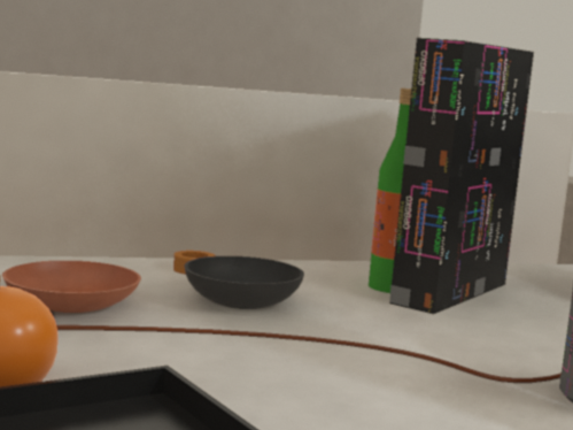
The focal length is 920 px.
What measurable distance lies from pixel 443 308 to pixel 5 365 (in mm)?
514

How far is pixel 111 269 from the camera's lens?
95.4 centimetres

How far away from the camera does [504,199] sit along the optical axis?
1087 mm

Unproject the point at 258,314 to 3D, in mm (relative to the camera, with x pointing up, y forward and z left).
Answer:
(-99, 922, 27)

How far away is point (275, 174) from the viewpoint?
1.327 metres

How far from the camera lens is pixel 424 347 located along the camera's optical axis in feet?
2.801

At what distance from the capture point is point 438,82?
94.5cm

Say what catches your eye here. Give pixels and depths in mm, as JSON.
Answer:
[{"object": "box", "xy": [459, 171], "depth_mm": 967}, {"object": "bowl", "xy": [244, 274], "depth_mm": 1010}]

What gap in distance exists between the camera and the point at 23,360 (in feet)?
2.057

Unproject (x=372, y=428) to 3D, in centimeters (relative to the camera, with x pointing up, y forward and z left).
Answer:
(-15.2, 65.4, -6.1)

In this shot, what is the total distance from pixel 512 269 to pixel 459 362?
0.446 metres

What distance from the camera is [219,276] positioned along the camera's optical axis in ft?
3.283

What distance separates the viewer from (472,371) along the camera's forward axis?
785mm
